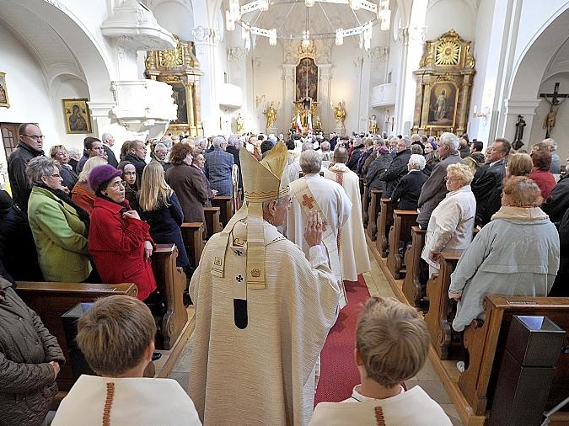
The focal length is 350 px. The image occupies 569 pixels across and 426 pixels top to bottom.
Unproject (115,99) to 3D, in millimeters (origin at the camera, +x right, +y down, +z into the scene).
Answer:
(-4293, -2864, 8665)

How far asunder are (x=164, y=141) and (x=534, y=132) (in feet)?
41.9

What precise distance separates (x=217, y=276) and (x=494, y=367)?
198 centimetres

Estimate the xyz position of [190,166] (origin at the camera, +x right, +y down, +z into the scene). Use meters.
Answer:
(-1.13, -0.56, 4.17)

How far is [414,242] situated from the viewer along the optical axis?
386 centimetres

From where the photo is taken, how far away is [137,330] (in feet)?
3.57

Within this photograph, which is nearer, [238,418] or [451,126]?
[238,418]

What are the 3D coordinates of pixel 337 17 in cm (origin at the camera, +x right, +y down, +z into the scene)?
(305, -1144, 2075)

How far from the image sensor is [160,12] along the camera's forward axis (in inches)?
619

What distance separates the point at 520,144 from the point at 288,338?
9589 millimetres

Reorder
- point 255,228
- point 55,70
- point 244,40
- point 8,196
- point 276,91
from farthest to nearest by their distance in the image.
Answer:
1. point 276,91
2. point 244,40
3. point 55,70
4. point 8,196
5. point 255,228

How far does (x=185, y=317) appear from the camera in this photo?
3.53 meters

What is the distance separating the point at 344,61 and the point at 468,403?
22648mm

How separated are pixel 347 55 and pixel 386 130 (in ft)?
20.7

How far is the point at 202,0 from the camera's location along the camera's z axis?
14.7 metres

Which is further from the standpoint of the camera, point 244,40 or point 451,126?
point 244,40

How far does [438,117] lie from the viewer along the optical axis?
631 inches

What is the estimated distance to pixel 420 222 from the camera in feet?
13.6

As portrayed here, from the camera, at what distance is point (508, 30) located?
33.6 feet

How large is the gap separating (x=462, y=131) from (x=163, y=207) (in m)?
15.5

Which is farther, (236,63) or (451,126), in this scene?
(236,63)

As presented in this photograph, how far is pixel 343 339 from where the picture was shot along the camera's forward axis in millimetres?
3402

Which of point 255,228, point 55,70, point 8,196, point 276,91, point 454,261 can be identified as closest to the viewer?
point 255,228
